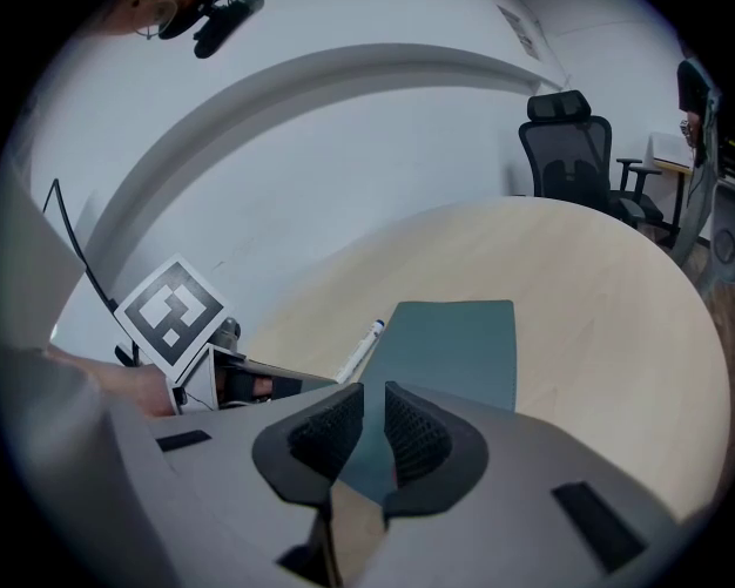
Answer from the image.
Seen from the camera, which is farther off, the surface at (467, 230) or the surface at (508, 279)? Answer in JSON. Answer: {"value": "surface at (467, 230)"}
What's the camera's distance to the surface at (416, 201)? [mm] Answer in JSON. Answer: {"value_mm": 783}
For this image, determine the depth of the surface at (395, 371). [mm] Answer in JSON. Answer: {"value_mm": 179}
